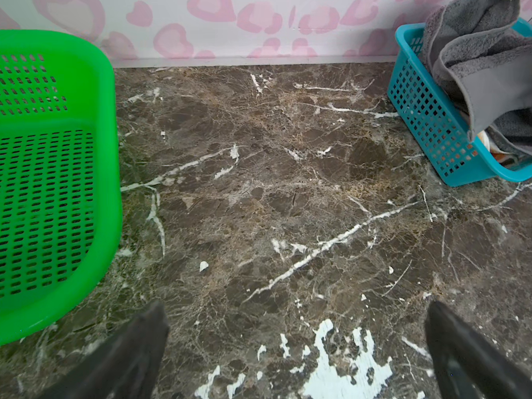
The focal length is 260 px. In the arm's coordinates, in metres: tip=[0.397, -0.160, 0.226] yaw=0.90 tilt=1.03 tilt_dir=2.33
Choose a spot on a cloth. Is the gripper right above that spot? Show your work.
Cloth: pixel (488, 64)
Where the gripper would land: (243, 330)
Offset right in the image ≈ 0.277 m
Offset up in the image ≈ 0.273 m
Image right, in the arm's axes = (cos(yaw), sin(yaw)) = (cos(0.90), sin(0.90)) = (0.622, 0.783)
Image up, in the arm's axes = (-sin(yaw), cos(yaw)) = (-0.783, 0.622)
Move = offset right * image right + offset up * image up = 0.277 * (0.622, 0.783) + 0.273 * (-0.783, 0.622) = (-0.041, 0.387) m
Goal = tip + move = (0.397, -0.160) + (-0.041, 0.387) = (0.356, 0.227) m
Distance to move = sqrt((-0.041)^2 + 0.387^2) = 0.389 m
Lined up (within 0.02 m)? 0.389 >= 0.02, so no
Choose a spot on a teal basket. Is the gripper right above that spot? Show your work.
Teal basket: pixel (464, 162)
Where the gripper would land: (243, 330)
Offset right in the image ≈ 0.284 m
Offset up in the image ≈ 0.187 m
Image right, in the arm's axes = (cos(yaw), sin(yaw)) = (cos(0.90), sin(0.90)) = (0.622, 0.783)
Image up, in the arm's axes = (-sin(yaw), cos(yaw)) = (-0.783, 0.622)
Move = offset right * image right + offset up * image up = 0.284 * (0.622, 0.783) + 0.187 * (-0.783, 0.622) = (0.030, 0.339) m
Goal = tip + move = (0.397, -0.160) + (0.030, 0.339) = (0.427, 0.179) m
Distance to move = sqrt(0.030^2 + 0.339^2) = 0.340 m
Lined up (within 0.02 m)? 0.340 >= 0.02, so no
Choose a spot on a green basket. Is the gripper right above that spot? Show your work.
Green basket: pixel (24, 203)
Where the gripper would land: (243, 330)
Offset right in the image ≈ -0.236 m
Offset up in the image ≈ 0.108 m
Image right, in the arm's axes = (cos(yaw), sin(yaw)) = (cos(0.90), sin(0.90)) = (0.622, 0.783)
Image up, in the arm's axes = (-sin(yaw), cos(yaw)) = (-0.783, 0.622)
Move = offset right * image right + offset up * image up = -0.236 * (0.622, 0.783) + 0.108 * (-0.783, 0.622) = (-0.231, -0.118) m
Goal = tip + move = (0.397, -0.160) + (-0.231, -0.118) = (0.166, -0.278) m
Distance to move = sqrt((-0.231)^2 + (-0.118)^2) = 0.259 m
Lined up (within 0.02 m)? 0.259 >= 0.02, so no
